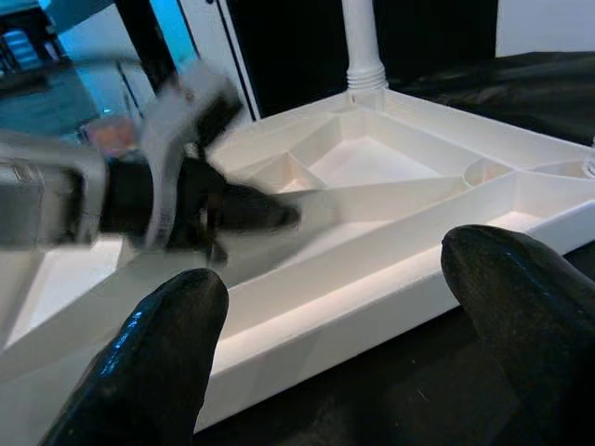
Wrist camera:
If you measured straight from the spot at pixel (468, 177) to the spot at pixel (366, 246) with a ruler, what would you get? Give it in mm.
Best guess: 116 mm.
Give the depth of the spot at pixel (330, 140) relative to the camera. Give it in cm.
Close to 42.9 cm.
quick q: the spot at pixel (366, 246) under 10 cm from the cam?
no
